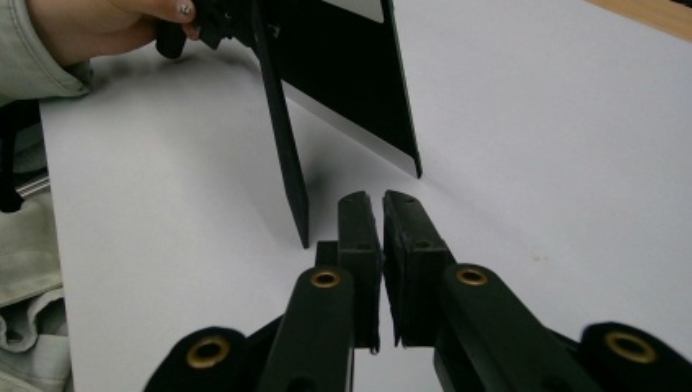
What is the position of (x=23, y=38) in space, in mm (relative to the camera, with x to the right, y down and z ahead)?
(-260, -127, 286)

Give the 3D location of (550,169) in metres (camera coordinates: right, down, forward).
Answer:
(0.139, -0.018, 0.239)

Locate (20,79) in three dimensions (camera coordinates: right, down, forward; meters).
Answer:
(-0.287, -0.103, 0.311)

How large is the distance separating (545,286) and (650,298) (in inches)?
2.01

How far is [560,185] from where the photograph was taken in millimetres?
231

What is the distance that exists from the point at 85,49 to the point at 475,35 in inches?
14.03

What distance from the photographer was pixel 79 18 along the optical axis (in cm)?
28.5

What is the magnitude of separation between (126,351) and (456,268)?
20.8cm

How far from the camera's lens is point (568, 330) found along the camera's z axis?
0.591 feet

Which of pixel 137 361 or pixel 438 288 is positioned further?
pixel 137 361

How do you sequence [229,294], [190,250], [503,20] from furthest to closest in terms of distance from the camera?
[503,20] > [190,250] > [229,294]

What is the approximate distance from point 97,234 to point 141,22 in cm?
18.6

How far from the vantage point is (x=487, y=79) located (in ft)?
0.982

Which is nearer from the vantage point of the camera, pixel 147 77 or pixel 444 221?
pixel 444 221

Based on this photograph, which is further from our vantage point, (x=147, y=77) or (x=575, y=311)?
(x=147, y=77)

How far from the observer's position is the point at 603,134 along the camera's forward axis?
0.826 ft

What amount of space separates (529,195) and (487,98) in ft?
0.315

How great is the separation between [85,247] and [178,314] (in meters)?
0.098

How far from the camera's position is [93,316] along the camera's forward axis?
216 mm

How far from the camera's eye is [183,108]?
12.72 inches

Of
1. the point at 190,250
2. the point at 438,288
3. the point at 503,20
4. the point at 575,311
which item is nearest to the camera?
the point at 438,288

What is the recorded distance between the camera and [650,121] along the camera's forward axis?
10.02 inches

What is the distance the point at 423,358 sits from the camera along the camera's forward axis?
0.591 ft
